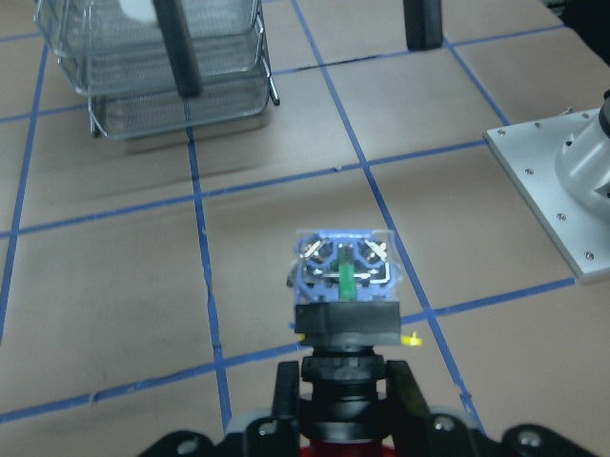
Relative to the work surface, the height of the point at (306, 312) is 13 inches.
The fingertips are 12 inches off the work surface.
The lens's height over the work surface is 19 inches.
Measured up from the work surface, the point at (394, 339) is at 13 inches.
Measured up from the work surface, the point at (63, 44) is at 6 inches.
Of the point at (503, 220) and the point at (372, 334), the point at (372, 334) is higher.
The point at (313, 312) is 13 inches above the work surface.
